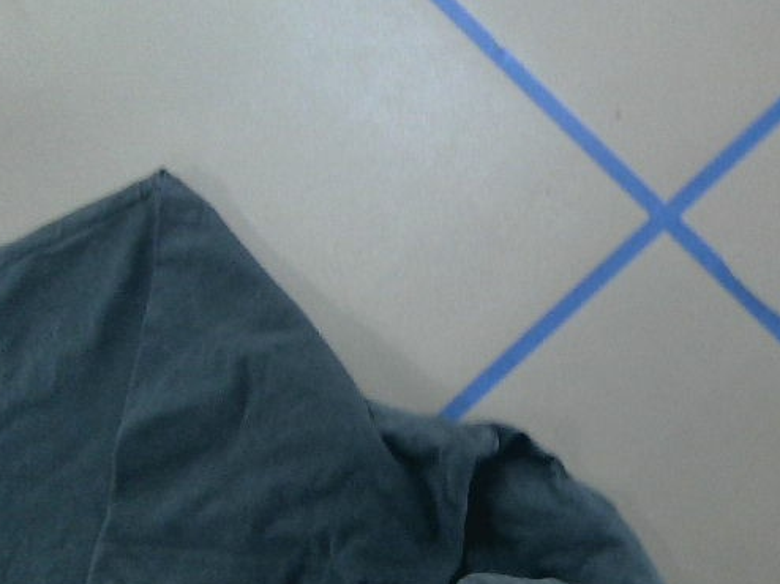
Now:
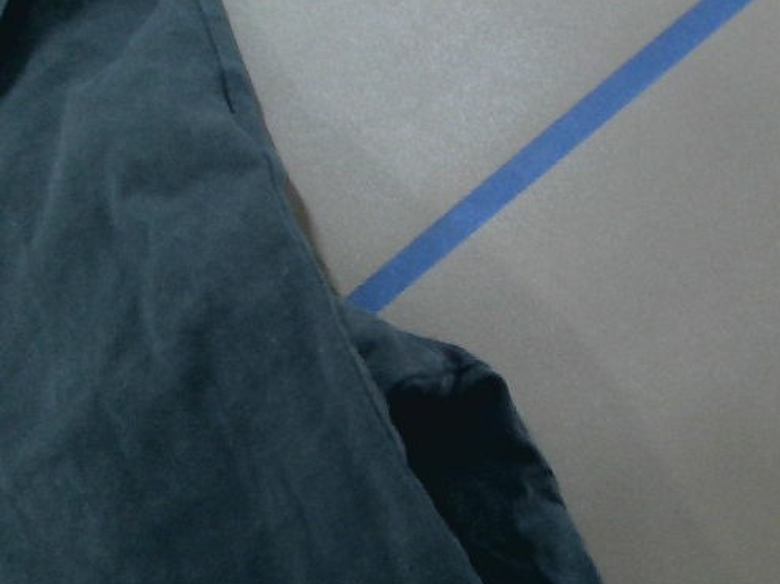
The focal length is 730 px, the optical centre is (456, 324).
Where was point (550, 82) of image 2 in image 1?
[527, 304]
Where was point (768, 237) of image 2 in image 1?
[647, 395]
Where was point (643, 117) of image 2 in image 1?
[579, 326]
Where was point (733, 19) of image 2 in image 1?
[627, 269]
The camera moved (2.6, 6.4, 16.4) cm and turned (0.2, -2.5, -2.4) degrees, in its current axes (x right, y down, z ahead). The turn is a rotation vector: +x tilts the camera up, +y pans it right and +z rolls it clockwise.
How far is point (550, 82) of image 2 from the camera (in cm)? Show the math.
Same point in image 1: (527, 304)
Lens distortion: small
With the camera's turn undone = (527, 304) rotated by (-0.2, 2.5, 2.4) degrees = (560, 310)
Parallax in y = 310 - 82 = 228 px
Pixels from centre = 310 - 324 = -14 px
Depth = (focal length * move down - pixels from centre * move ahead) / parallax = (730 * 6.4 - (-14) * 16.4) / 228 = (4672 - (-229.6)) / 228 = 4901.6 / 228 = 21.5 cm
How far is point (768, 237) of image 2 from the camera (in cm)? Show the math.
Same point in image 1: (647, 395)
Lens distortion: small
With the camera's turn undone = (647, 395) rotated by (-0.2, 2.5, 2.4) degrees = (678, 407)
Parallax in y = 407 - 237 = 170 px
Pixels from centre = 407 - 324 = 83 px
Depth = (focal length * move down - pixels from centre * move ahead) / parallax = (730 * 6.4 - 83 * 16.4) / 170 = (4672 - 1361.2) / 170 = 3310.8 / 170 = 19.5 cm
